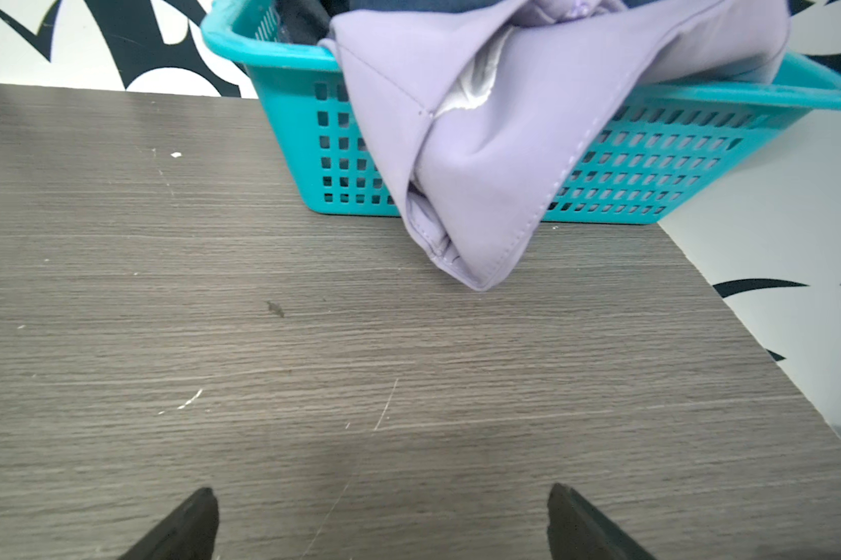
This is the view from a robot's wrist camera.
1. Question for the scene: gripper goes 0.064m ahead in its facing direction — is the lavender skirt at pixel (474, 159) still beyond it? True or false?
True.
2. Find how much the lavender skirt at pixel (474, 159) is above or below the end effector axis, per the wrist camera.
Up: 0.077m.
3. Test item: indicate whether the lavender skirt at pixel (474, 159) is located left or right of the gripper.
Right.
